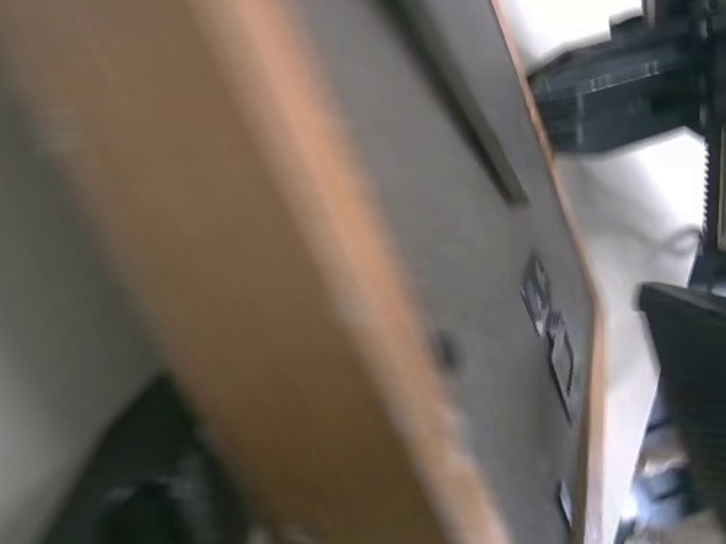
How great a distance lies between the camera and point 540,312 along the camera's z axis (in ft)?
0.40

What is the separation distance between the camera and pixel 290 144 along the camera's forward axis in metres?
0.07

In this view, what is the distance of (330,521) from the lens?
2.40 inches

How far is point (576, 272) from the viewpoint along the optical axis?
153 mm

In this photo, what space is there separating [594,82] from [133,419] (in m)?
0.14

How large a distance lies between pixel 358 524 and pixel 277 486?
0.01 meters

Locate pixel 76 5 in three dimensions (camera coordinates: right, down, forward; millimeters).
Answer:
(-29, -27, 60)

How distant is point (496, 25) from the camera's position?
12.9 centimetres

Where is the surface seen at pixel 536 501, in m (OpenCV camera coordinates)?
(0.026, 0.034, 0.084)

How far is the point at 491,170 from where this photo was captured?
0.375 feet

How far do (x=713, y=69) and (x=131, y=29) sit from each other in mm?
159

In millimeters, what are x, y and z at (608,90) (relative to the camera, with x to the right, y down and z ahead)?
(67, -50, 151)

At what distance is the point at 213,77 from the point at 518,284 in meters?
0.07

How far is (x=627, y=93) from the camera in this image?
0.501 ft

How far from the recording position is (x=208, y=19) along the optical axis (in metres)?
0.06

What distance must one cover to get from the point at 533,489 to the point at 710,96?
0.441ft

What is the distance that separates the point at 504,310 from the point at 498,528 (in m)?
0.04

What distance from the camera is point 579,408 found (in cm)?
12.6
